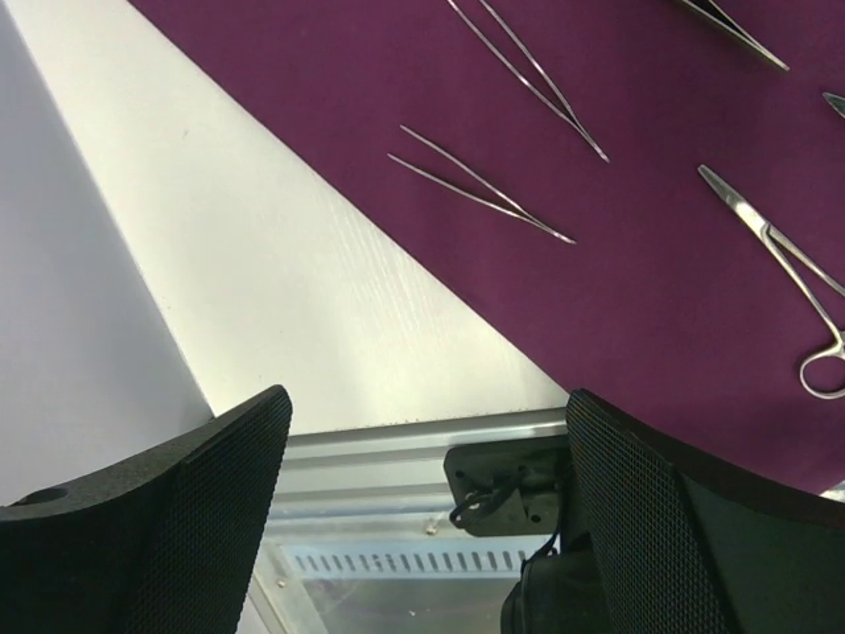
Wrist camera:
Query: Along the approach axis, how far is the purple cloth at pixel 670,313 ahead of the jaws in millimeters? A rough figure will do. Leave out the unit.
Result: 93
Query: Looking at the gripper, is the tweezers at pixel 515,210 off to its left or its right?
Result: right
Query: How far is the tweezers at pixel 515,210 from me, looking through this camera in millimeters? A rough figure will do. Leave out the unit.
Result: 257
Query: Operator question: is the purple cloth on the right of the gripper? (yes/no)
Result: Yes
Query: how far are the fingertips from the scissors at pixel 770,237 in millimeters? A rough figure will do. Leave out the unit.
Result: 191
